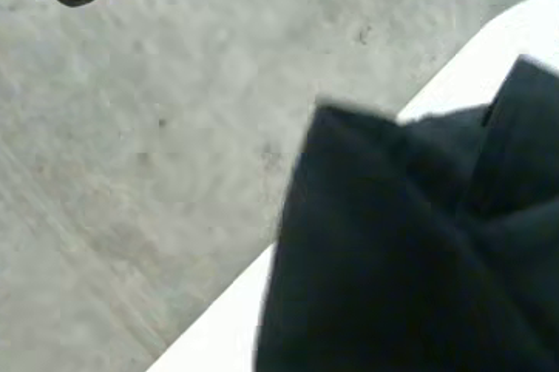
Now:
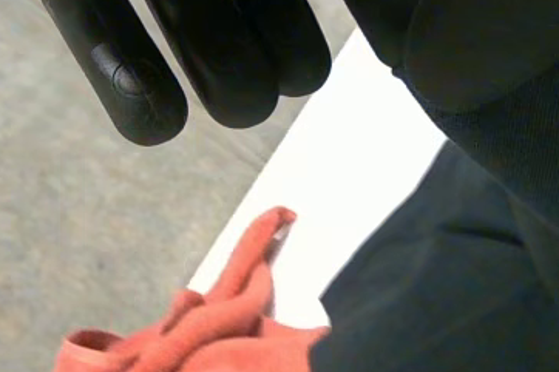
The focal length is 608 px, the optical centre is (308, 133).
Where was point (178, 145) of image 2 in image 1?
[46, 297]
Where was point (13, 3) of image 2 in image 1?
out of view
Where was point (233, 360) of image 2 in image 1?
out of view
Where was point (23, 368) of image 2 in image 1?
out of view
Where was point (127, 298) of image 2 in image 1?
out of view
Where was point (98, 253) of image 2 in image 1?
out of view
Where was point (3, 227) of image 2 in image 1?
out of view
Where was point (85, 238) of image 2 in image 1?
out of view
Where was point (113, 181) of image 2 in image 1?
out of view
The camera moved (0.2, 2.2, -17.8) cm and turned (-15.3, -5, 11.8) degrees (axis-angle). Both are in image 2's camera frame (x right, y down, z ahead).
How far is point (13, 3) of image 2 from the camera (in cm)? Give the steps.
Match in image 1: out of view, so can't triangulate
Estimated depth: about 66.4 cm
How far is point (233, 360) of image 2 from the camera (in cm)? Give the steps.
Match in image 1: out of view, so can't triangulate
Estimated depth: about 39.3 cm
